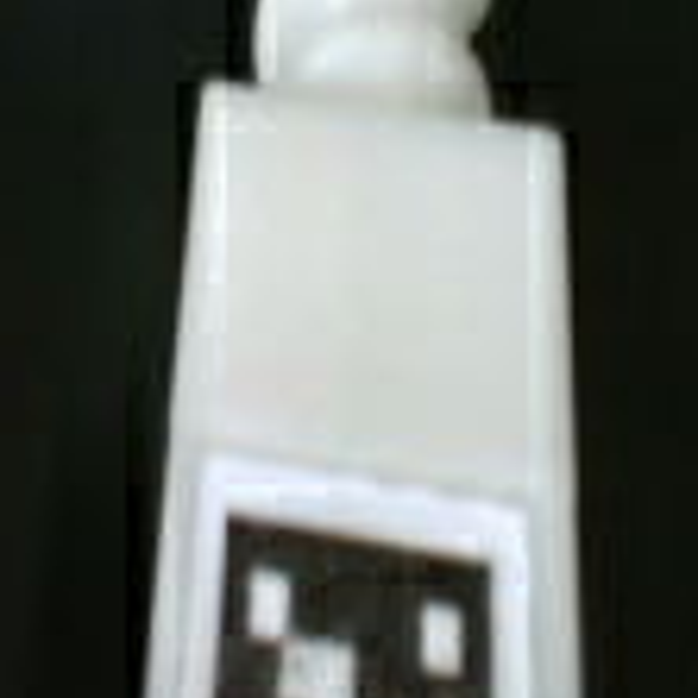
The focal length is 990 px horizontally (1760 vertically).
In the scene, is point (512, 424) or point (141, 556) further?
point (141, 556)

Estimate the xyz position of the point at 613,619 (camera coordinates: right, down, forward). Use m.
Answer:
(0.026, 0.015, 0.105)

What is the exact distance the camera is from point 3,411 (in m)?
0.104

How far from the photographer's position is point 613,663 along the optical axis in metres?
0.104

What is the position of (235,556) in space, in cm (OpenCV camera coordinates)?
(-0.8, 0.9, 7.4)

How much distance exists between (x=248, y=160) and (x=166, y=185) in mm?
34

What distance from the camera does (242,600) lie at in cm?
7.3

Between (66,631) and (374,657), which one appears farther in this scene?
(66,631)

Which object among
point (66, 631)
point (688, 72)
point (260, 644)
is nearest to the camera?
point (260, 644)

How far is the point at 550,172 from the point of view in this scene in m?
0.084

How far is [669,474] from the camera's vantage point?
0.360 feet

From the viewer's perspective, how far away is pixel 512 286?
81mm

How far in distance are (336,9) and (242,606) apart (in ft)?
0.124

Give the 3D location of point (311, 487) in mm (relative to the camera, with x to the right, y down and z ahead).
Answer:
(-3, 6, 75)

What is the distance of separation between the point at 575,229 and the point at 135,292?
0.165 feet

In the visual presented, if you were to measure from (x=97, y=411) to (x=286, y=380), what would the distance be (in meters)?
0.036

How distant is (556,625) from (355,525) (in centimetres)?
1.5

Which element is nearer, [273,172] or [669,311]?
[273,172]

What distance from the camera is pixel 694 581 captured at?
0.350 feet

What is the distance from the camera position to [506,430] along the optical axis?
0.078 meters

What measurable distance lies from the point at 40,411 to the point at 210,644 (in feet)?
0.135

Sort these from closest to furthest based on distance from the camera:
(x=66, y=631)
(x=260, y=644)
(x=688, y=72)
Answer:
(x=260, y=644), (x=66, y=631), (x=688, y=72)

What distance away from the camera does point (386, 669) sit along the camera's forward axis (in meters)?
0.072
